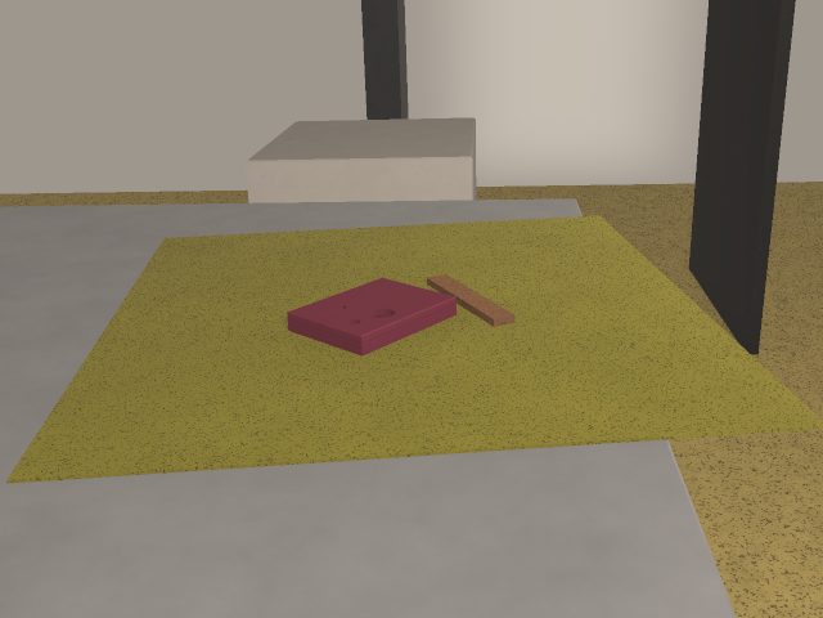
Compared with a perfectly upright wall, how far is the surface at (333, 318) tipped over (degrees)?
roughly 87 degrees
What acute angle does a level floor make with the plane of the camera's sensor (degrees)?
roughly 70 degrees
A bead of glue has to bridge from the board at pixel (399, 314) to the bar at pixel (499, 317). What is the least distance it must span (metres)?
roughly 0.012 m
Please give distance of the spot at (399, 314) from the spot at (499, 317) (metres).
roughly 0.072 m
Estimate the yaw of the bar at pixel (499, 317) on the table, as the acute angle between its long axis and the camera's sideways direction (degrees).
roughly 65 degrees
